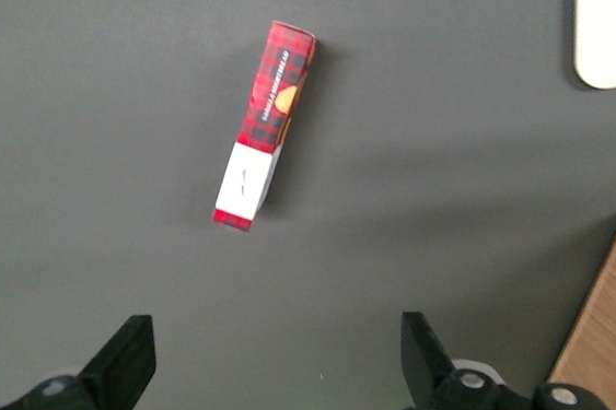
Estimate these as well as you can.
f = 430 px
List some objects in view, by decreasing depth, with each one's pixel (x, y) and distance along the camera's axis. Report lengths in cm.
white rectangular object: [248, 171]; 42.7 cm
red plaid box: [280, 77]; 40.0 cm

